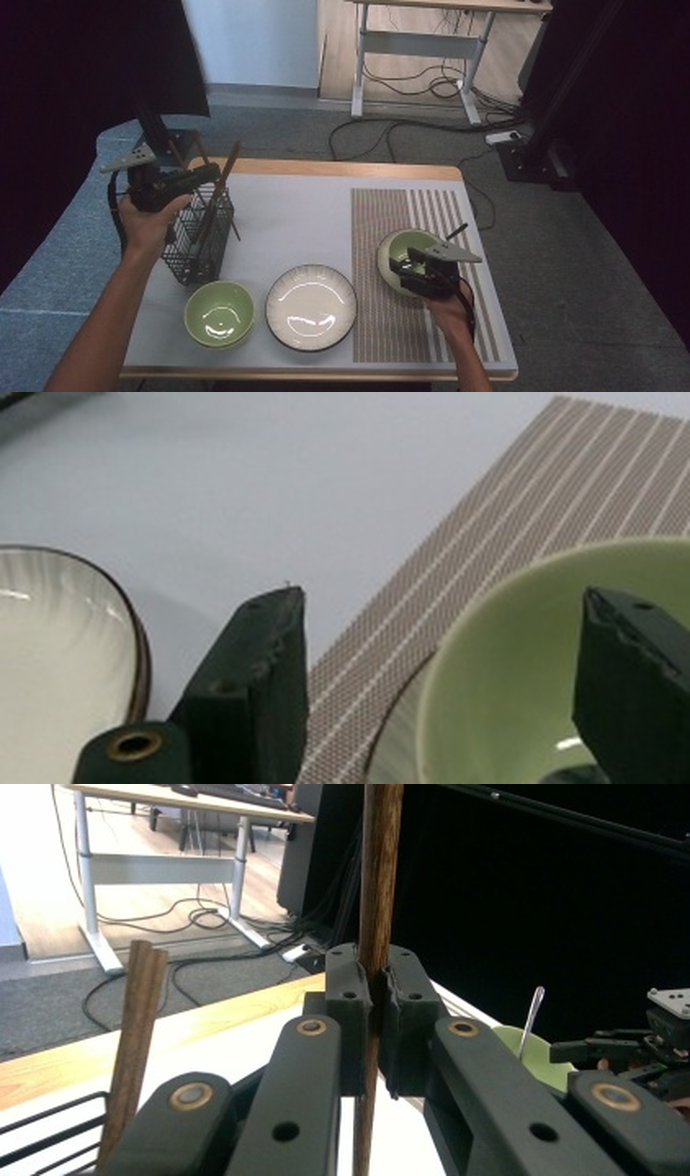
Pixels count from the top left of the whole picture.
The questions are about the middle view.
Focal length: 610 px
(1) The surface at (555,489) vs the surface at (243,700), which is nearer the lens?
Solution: the surface at (243,700)
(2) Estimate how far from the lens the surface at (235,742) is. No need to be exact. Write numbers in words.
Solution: seven centimetres
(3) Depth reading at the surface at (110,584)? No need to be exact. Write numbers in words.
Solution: twenty-three centimetres
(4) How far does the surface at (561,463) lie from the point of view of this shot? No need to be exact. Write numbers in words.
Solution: thirty-one centimetres
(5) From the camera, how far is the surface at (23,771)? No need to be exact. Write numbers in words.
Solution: twenty-one centimetres
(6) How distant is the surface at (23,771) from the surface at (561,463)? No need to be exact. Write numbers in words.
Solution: twenty-seven centimetres
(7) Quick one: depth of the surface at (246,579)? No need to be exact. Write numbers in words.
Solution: twenty-eight centimetres
